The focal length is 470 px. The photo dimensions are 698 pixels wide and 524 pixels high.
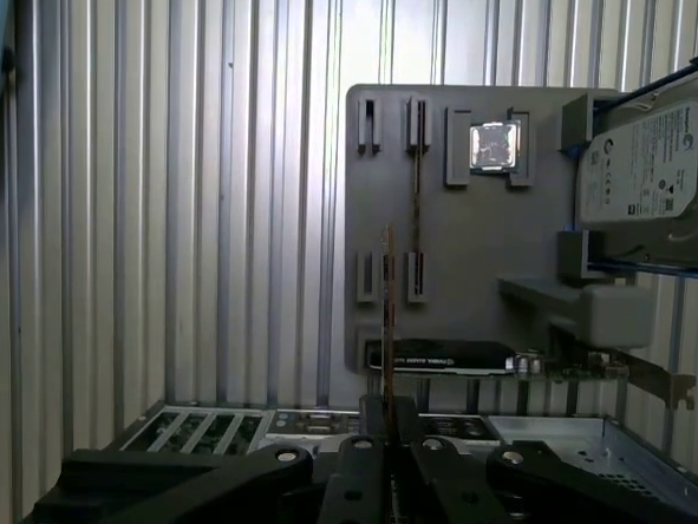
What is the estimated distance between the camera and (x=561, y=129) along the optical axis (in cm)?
33.9

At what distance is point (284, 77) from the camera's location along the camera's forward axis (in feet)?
1.14

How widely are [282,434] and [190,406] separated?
90 millimetres

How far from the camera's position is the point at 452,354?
11.14 inches

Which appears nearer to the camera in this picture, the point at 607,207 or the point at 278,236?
the point at 607,207

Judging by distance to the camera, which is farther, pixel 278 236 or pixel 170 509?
pixel 278 236

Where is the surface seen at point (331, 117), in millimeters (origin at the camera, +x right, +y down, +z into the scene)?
(-13, -107, 348)

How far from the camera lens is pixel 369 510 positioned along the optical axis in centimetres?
8.3

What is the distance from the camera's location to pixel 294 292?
0.35 m

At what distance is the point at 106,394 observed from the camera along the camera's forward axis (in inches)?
14.13

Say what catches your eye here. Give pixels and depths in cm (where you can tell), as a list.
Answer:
- ram [387, 320]
- gray tray [471, 249]: 34.7 cm

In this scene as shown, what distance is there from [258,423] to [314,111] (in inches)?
9.04

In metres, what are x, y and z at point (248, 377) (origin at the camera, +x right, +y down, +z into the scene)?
(-0.077, 0.089, 0.359)

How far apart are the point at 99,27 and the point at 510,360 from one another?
37.3 centimetres

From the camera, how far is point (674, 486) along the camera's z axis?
275mm

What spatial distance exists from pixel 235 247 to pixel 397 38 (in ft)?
0.65

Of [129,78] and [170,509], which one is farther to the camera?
[129,78]

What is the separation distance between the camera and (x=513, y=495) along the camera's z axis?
99 millimetres
